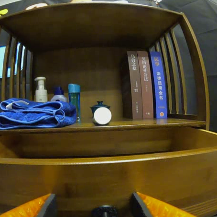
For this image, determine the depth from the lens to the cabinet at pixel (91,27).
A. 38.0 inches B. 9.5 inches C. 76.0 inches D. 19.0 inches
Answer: D.
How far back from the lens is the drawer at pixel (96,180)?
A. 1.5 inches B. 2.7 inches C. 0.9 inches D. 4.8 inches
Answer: D.
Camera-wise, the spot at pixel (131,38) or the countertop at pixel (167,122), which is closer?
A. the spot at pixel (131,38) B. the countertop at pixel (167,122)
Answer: B.
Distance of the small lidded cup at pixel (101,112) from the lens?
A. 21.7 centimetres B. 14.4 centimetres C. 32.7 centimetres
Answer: C.
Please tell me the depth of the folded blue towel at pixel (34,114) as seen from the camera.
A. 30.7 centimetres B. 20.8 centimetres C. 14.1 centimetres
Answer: A.
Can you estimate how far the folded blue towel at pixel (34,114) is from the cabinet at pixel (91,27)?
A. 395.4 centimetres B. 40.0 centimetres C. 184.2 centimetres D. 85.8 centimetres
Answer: B.
